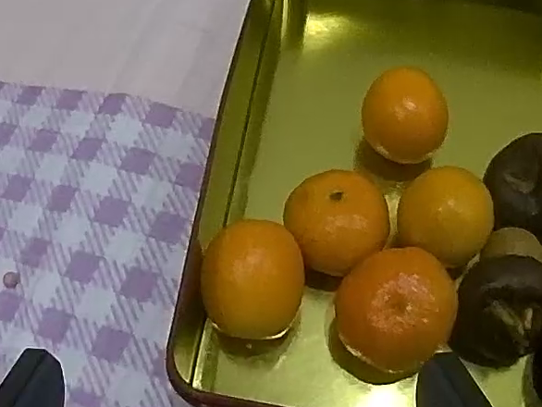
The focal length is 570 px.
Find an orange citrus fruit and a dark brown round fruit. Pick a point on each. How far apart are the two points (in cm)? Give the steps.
Orange citrus fruit: pixel (397, 303), depth: about 17.1 cm
Dark brown round fruit: pixel (530, 178), depth: about 19.6 cm
Offset across the image: about 7.4 cm
Depth offset = 19.6 - 17.1 = 2.5 cm
Distance = sqrt(offset across the image^2 + depth offset^2) = sqrt(7.4^2 + 2.5^2) = 7.8 cm
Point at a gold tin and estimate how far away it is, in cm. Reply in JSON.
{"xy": [524, 36], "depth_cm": 26.7}
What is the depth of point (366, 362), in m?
0.18
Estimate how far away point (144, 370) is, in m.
0.20
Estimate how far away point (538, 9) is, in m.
0.27
